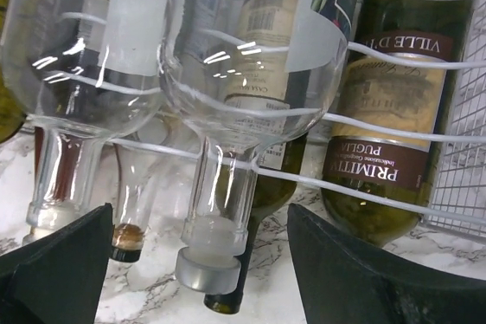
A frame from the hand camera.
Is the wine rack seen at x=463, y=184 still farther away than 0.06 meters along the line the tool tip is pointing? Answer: yes
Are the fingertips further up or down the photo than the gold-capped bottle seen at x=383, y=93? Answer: The fingertips are further down in the photo.
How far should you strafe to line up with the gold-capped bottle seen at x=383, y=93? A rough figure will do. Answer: In the left-right direction, the gold-capped bottle seen at x=383, y=93 is displaced from the claw by 0.12 meters right.
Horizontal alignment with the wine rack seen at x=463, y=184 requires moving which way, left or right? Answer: Aligning the TCP with the wine rack seen at x=463, y=184 requires a shift to the right.
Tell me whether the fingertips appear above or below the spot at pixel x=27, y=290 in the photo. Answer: In the photo, the fingertips are above the spot at pixel x=27, y=290.
